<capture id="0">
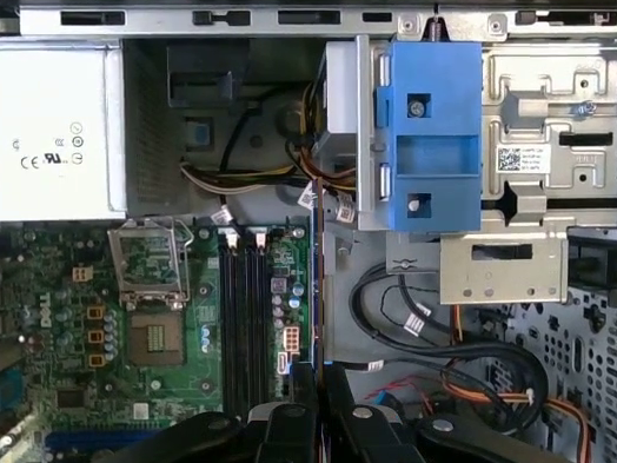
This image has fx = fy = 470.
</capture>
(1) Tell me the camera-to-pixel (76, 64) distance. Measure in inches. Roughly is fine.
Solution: 8 in, roughly.
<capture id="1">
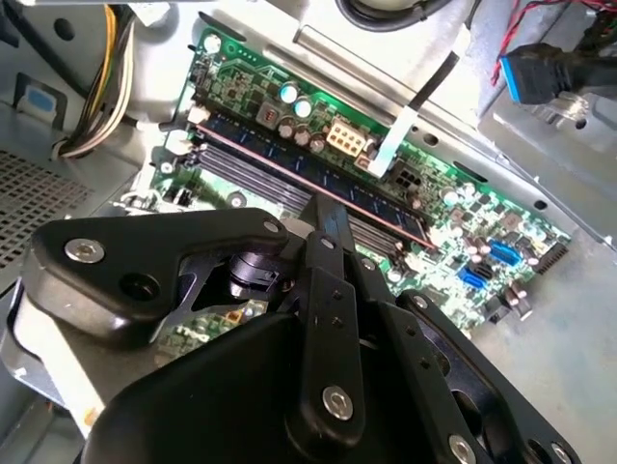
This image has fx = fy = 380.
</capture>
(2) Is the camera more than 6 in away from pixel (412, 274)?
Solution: Yes
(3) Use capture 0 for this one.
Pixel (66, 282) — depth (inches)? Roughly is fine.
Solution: 13 in from the camera.
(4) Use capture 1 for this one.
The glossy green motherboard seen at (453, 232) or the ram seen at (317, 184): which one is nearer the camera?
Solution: the ram
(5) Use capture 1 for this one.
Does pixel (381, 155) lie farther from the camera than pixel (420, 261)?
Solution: No
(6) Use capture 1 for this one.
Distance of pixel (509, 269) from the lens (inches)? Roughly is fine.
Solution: It's about 10 in away.
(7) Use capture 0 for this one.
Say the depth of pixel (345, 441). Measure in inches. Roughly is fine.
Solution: Roughly 4 in from the viewpoint.
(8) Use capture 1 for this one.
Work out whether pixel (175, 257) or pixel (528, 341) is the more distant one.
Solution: Pixel (528, 341) is the farther one.
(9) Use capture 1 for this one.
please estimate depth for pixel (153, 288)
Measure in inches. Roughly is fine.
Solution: That's 3 in.
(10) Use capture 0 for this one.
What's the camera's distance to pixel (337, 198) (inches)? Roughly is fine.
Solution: That's 14 in.
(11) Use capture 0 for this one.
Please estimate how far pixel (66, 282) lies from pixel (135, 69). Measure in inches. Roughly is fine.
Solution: I'd say 8 in.
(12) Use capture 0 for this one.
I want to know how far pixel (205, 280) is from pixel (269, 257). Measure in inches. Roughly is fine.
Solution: Looks like 2 in.
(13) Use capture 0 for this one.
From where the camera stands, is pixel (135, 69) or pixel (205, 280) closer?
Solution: Pixel (135, 69) is closer.
